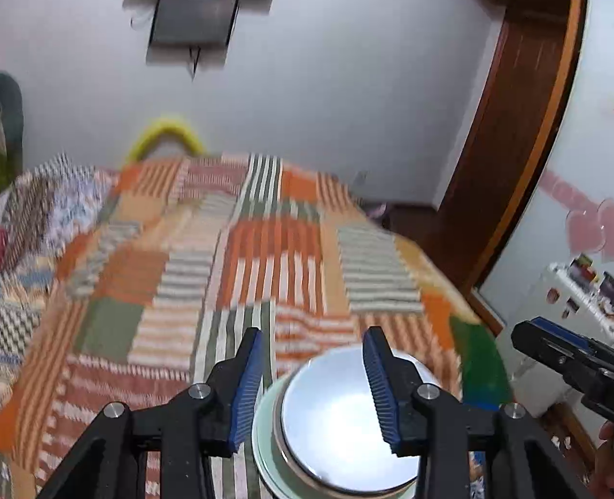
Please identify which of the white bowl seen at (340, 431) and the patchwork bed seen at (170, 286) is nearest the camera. The white bowl
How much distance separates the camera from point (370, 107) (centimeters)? 172.5 cm
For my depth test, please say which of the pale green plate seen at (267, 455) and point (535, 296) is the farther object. Point (535, 296)
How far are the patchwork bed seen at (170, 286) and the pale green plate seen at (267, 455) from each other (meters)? 0.284 m
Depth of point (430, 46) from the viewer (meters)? 1.556 m
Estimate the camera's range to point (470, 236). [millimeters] 2063 mm
